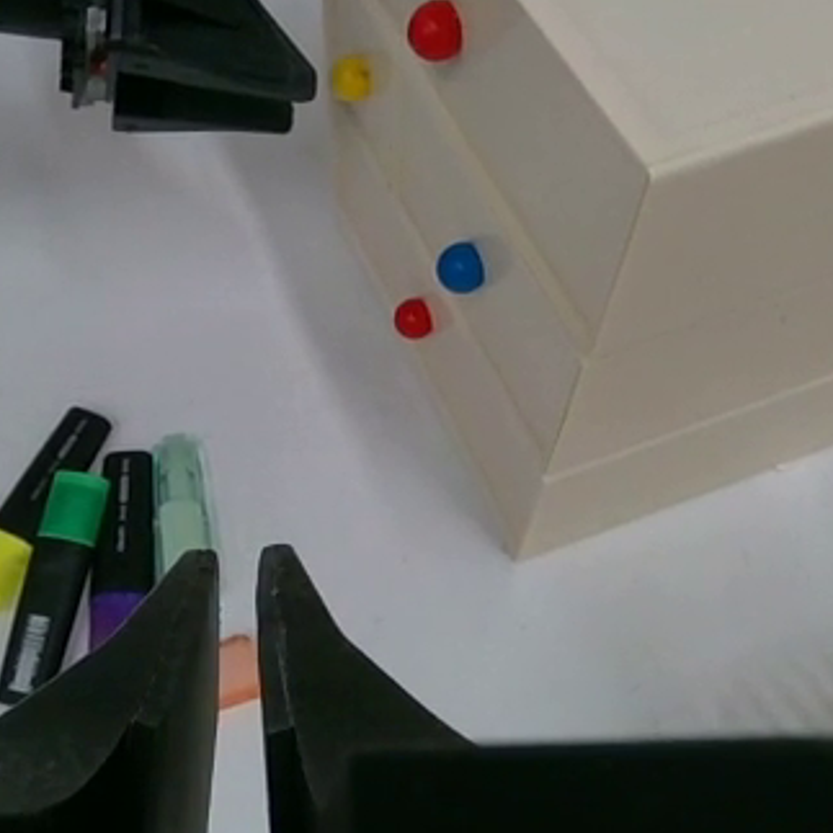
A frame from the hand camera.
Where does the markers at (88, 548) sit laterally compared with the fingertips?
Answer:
left by 7.6 centimeters
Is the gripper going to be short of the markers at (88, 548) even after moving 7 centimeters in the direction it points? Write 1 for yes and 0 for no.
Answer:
1
